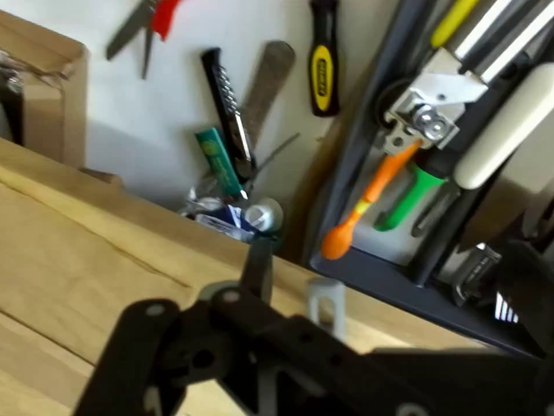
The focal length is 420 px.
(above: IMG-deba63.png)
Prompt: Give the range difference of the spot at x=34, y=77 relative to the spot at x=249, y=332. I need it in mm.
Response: Just about 297 millimetres.

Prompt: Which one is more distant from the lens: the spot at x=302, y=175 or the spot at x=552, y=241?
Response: My answer is the spot at x=302, y=175.

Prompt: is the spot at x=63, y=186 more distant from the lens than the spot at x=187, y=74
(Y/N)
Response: N.

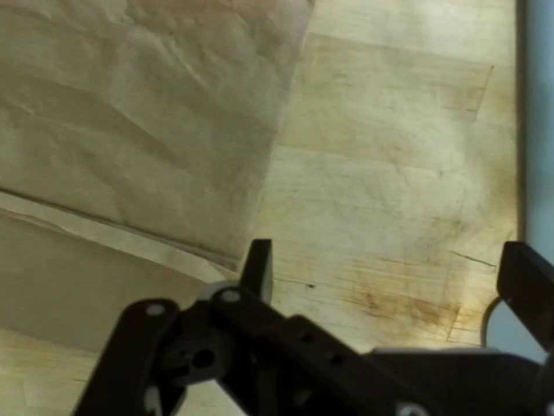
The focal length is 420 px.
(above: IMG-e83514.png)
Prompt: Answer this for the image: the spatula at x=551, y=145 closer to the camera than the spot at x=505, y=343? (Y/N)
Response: Y.

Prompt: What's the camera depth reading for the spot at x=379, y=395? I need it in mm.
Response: Maybe 71 millimetres.

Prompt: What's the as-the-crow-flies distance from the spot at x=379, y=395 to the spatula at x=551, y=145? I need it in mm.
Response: The distance is about 147 millimetres.

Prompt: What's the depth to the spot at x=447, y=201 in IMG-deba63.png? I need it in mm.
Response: Roughly 368 millimetres.

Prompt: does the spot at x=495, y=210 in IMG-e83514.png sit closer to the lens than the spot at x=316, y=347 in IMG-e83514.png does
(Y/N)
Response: N.

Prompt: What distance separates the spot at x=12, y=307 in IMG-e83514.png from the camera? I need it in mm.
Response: 237 millimetres from the camera.

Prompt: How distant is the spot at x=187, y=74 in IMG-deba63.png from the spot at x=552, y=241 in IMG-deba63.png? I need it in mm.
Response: About 357 millimetres, straight-line.

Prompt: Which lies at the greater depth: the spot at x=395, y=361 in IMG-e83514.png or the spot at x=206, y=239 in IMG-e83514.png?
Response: My answer is the spot at x=206, y=239 in IMG-e83514.png.

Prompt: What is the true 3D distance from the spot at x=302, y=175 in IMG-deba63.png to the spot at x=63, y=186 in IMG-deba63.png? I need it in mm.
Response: Somewhere around 223 millimetres.

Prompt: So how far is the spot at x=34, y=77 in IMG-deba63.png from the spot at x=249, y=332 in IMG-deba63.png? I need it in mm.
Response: About 392 millimetres.

